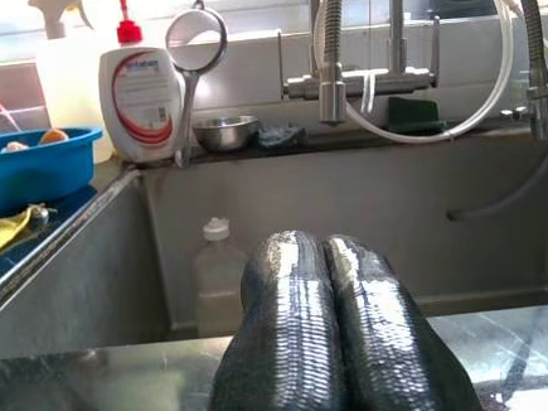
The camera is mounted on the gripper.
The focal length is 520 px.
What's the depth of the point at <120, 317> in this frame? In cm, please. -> 48.1 centimeters
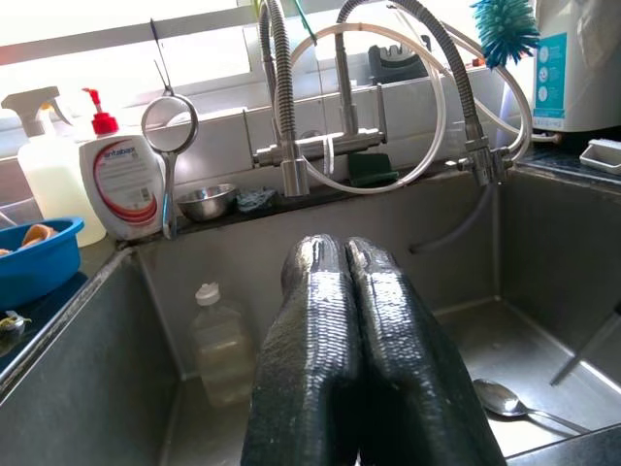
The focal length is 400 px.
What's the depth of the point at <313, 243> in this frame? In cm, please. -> 8.8 centimeters
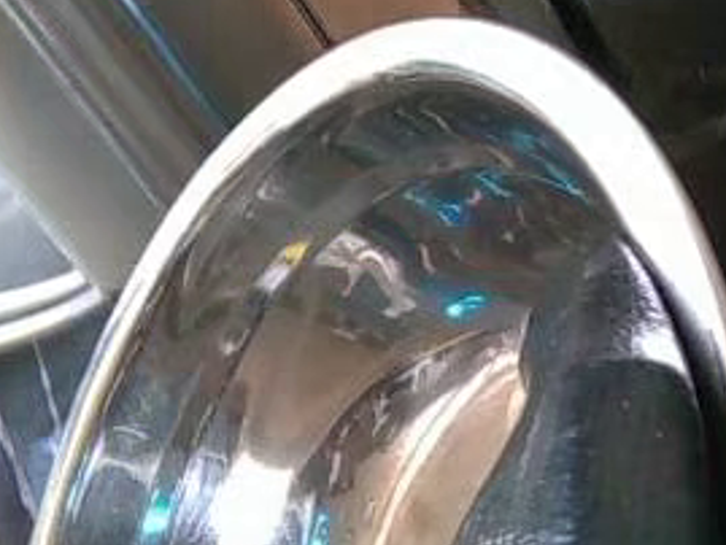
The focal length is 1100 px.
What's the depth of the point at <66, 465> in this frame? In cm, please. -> 17.9 centimeters
